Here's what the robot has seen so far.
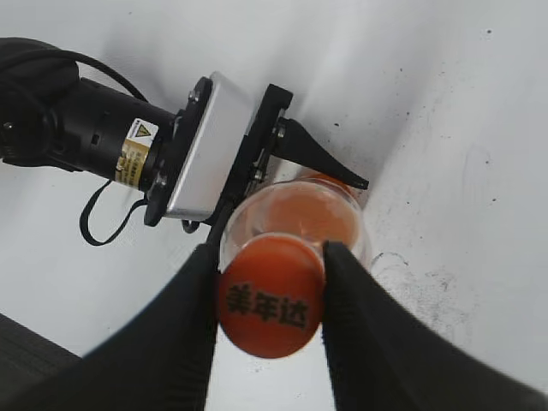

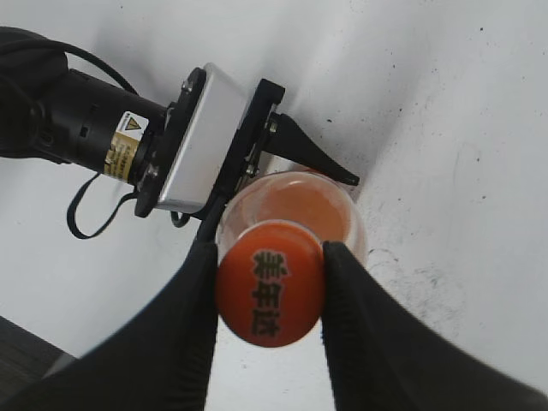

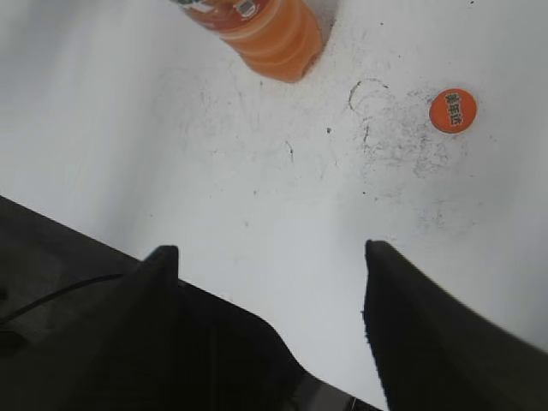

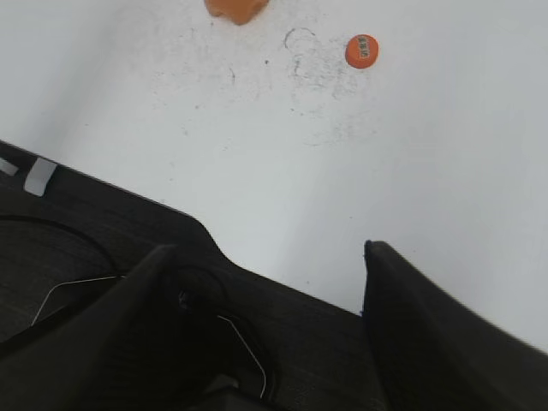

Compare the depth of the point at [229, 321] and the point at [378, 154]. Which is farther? point at [229, 321]
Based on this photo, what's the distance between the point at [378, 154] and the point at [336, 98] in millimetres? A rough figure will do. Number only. 65
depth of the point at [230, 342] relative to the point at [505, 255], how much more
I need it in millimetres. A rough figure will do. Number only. 695
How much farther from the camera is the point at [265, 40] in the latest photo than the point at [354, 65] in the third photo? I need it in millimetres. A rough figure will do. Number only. 81
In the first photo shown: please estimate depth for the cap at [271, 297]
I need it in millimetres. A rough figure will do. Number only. 105
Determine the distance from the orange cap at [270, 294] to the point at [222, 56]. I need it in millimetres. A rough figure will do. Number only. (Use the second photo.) 276
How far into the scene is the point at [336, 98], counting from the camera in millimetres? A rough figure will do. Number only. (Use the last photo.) 381
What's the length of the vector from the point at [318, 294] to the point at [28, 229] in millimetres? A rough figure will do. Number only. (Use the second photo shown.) 357
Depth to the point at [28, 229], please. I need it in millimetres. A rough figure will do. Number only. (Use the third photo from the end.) 379
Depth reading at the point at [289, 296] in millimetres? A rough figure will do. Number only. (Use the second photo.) 106
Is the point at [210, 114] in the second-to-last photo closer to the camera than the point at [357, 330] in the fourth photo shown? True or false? True
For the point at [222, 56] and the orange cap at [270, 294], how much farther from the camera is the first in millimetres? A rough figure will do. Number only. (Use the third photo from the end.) 237
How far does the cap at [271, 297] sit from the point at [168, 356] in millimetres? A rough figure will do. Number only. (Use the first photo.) 39
